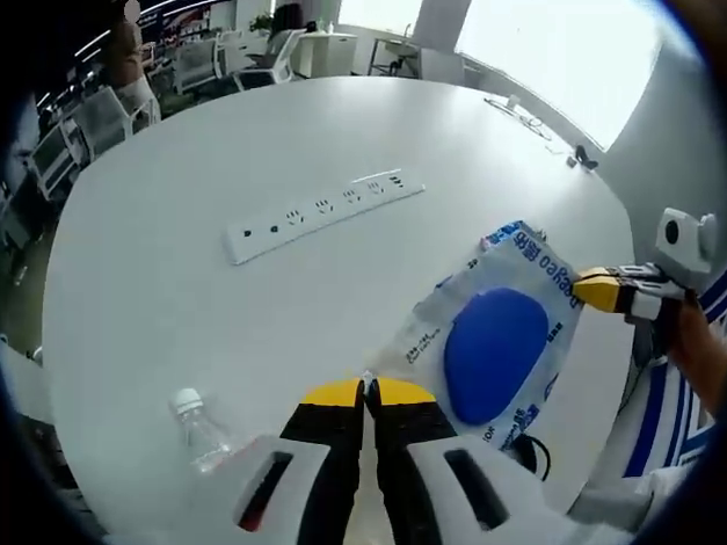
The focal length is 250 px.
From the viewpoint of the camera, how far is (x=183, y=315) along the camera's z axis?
20.2 centimetres

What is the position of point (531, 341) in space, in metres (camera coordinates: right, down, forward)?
(0.124, 0.051, 0.144)

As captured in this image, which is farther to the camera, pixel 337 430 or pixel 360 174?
pixel 360 174

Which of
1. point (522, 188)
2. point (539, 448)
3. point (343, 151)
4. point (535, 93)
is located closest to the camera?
point (539, 448)

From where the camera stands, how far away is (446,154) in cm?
44.0

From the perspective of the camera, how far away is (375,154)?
387 mm

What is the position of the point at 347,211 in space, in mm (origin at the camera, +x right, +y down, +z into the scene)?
(-21, -77, 305)

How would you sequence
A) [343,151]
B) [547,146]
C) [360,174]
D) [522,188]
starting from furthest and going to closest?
[547,146] > [522,188] > [343,151] > [360,174]

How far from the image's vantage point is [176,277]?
0.721ft

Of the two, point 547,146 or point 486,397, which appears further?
point 547,146

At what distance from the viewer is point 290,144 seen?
37.0cm

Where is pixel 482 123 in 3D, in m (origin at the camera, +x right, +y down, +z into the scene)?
(0.392, -0.494, 0.629)

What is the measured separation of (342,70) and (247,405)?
131.42 inches

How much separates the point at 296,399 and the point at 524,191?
1.871 ft

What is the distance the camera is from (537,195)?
45.0 centimetres

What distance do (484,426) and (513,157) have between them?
679mm

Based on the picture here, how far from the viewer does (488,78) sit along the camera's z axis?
4.993ft

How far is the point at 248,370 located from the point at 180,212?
240 mm

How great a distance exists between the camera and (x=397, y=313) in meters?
0.246

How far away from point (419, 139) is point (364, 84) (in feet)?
1.298

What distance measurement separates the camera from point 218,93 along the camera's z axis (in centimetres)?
165.4

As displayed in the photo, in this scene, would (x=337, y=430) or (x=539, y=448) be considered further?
(x=539, y=448)

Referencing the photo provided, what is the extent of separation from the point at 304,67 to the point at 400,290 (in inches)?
147.57
